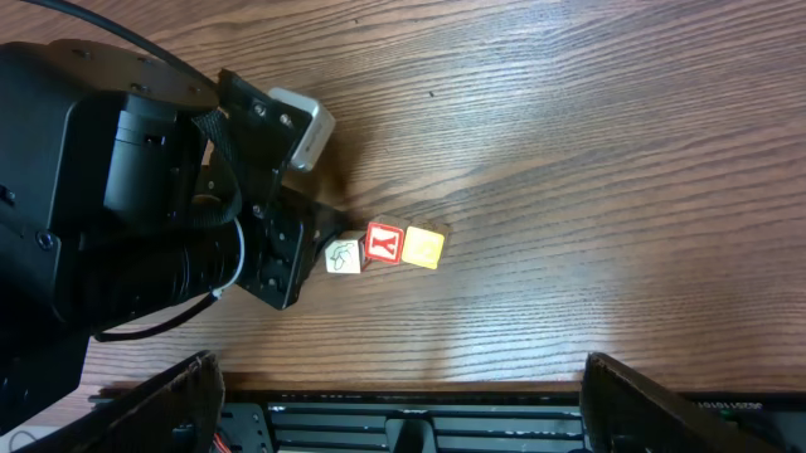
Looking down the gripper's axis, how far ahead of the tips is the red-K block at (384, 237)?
The red-K block at (384, 237) is 0.216 m ahead.
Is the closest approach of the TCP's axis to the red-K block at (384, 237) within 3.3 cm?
no
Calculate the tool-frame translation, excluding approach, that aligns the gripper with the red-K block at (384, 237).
Move 0.013 m left and 0.071 m down.
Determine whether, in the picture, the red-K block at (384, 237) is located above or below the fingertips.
In the picture, the red-K block at (384, 237) is above the fingertips.
